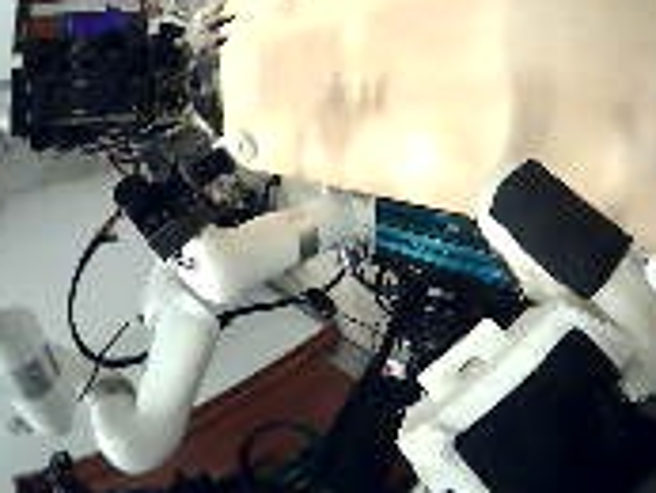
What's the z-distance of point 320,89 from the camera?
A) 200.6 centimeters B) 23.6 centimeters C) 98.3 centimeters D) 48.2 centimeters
D
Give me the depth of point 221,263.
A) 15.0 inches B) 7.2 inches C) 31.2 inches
A
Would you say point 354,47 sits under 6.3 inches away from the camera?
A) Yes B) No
B
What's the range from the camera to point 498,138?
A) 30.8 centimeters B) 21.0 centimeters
A
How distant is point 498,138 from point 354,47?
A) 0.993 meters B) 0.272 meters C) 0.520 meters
B
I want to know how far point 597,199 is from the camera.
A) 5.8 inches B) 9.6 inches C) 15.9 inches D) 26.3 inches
B
